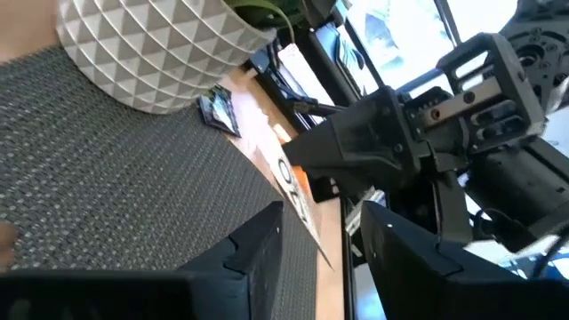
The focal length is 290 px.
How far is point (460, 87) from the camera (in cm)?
16.4
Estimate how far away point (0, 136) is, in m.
0.17
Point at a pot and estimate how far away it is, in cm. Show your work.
Location: (152, 44)
Edge pixels: (70, 56), (248, 56)
Size in pixels = 248 - 70 = 178 px
True size: about 14.0 cm
Distance from the camera = focal length * true size / size in pixels = 290 * 14.0 / 178 = 22.8 cm
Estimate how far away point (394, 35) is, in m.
2.35
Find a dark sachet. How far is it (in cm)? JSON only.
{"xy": [219, 108], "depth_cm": 37.2}
